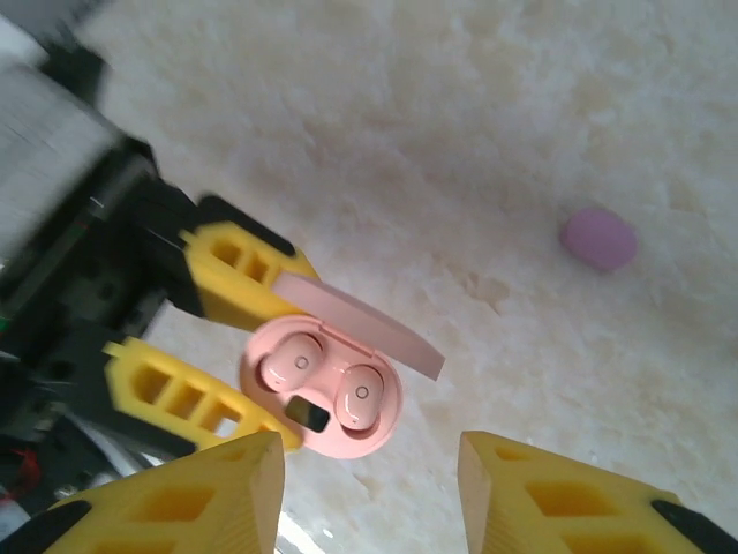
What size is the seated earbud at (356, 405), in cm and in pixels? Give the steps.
Actual size ≈ 2.1 cm
Edges: (351, 428), (367, 366)
Size in the image = sqrt((367 - 351)^2 + (428 - 366)^2) = 64 px
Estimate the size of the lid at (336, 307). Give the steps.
Actual size ≈ 5.7 cm
Edges: (278, 276), (442, 366)
Size in the image = sqrt((442 - 278)^2 + (366 - 276)^2) = 187 px
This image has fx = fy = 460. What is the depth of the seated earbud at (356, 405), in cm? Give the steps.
Depth = focal length * actual size / size in the image = 460 * 2.1 / 64 = 15.1 cm
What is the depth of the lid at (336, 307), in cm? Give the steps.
Depth = focal length * actual size / size in the image = 460 * 5.7 / 187 = 14.0 cm
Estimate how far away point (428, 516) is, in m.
0.362
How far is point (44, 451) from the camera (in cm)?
38.3
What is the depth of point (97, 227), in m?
0.139
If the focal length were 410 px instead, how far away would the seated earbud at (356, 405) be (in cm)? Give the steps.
Depth = focal length * actual size / size in the image = 410 * 2.1 / 64 = 13.5 cm
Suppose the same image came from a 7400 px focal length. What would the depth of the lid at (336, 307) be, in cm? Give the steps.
Depth = focal length * actual size / size in the image = 7400 * 5.7 / 187 = 225.6 cm
